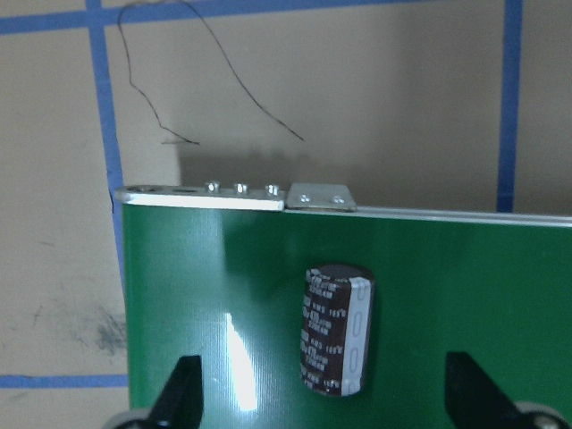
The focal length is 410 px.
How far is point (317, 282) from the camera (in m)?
0.192
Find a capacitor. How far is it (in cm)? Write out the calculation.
Pixel: (338, 295)
Edges: (328, 395), (341, 264)
Apparent size = √((341 - 328)² + (395 - 264)²) = 132 px
Physical size ≈ 6.5 cm
Depth = focal length × physical size / apparent size = 410 × 6.5 / 132 = 20.2 cm
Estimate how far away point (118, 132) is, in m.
0.261
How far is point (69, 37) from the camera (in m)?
0.252
